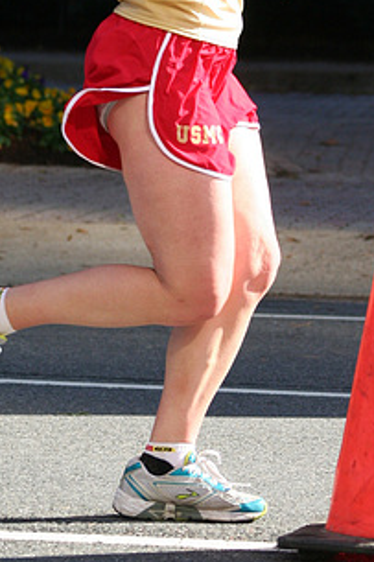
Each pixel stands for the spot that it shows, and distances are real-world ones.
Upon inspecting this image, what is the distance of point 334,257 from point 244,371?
8.84 feet

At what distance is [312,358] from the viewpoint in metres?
7.45

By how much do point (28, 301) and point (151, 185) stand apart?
453mm

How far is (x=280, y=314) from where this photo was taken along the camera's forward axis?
857 cm

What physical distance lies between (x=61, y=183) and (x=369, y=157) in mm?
3057

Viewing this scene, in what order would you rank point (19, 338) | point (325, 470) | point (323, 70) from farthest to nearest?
point (323, 70) → point (19, 338) → point (325, 470)

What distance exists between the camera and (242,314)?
15.3 feet

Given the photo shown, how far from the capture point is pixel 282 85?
20747mm

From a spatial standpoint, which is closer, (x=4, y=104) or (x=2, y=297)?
(x=2, y=297)

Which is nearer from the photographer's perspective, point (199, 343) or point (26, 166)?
point (199, 343)

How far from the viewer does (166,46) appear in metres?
4.38

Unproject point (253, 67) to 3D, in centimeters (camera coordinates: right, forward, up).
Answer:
(77, 2129, 249)

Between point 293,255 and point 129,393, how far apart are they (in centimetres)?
334

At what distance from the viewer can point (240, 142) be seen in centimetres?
459

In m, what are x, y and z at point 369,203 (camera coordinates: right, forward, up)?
(1.18, 11.80, 0.50)

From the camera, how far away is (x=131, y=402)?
21.4 ft

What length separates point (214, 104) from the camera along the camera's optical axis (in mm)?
4448

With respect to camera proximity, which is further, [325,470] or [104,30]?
[325,470]

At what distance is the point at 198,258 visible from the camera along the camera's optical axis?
14.5 feet

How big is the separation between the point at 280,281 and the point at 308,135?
6.81 m

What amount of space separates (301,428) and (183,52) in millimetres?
2056

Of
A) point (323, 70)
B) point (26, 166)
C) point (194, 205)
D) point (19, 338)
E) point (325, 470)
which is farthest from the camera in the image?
point (323, 70)

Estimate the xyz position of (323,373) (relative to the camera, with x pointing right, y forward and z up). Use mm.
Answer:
(532, 7143, -360)
